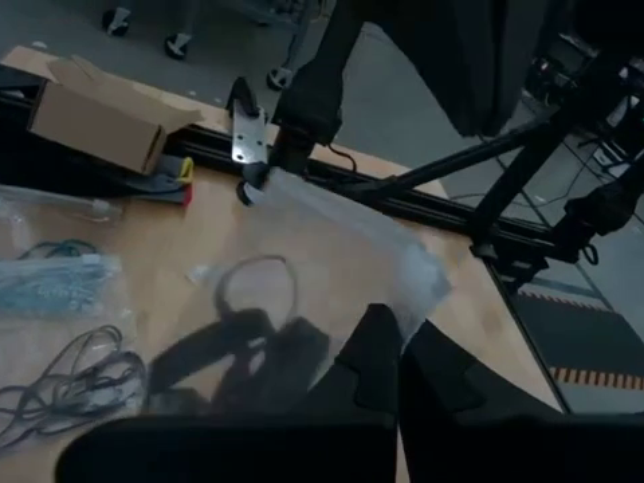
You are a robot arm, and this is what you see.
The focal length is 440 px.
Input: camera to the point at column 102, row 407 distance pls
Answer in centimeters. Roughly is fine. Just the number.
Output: 34
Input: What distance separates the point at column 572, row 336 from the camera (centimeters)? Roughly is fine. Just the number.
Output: 198
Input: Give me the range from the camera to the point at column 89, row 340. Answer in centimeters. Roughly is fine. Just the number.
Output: 37
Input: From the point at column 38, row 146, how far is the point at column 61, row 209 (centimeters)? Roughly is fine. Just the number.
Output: 7
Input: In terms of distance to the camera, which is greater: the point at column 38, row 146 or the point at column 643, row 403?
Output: point at column 643, row 403
